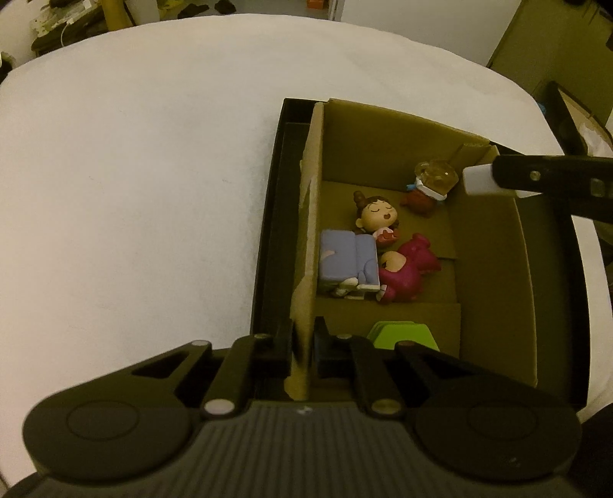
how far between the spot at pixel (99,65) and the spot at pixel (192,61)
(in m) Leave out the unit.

0.22

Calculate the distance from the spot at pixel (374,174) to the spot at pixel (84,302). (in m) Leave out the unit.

0.29

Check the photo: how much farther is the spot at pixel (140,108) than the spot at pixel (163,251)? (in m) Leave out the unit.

0.07

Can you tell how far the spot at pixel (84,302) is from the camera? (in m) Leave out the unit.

0.20

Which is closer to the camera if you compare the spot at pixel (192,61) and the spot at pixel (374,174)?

spot at pixel (374,174)

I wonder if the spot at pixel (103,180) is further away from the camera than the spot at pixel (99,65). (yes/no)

No

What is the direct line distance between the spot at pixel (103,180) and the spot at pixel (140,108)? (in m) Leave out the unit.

0.12

